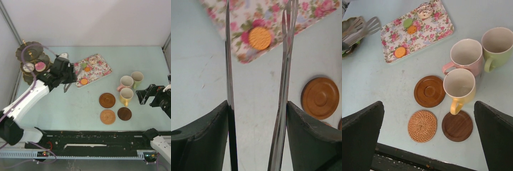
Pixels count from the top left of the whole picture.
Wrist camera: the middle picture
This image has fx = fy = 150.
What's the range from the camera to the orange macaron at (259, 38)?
326 millimeters

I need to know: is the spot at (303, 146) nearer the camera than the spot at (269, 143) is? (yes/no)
yes

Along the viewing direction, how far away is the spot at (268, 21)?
338 millimeters

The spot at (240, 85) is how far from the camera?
338 millimeters

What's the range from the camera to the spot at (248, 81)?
342 millimeters

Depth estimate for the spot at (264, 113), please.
358 millimeters

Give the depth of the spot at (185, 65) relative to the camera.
307 millimeters

